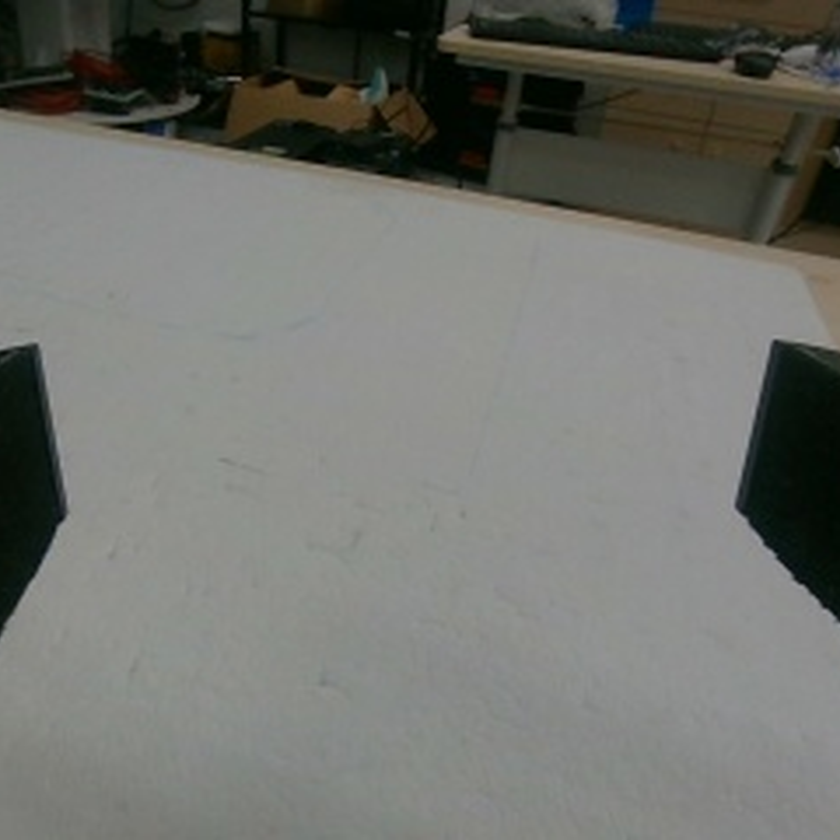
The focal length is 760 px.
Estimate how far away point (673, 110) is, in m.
2.112
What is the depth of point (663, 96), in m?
2.131
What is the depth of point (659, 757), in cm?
14.5
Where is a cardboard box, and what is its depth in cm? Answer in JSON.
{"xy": [274, 96], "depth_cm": 246.0}
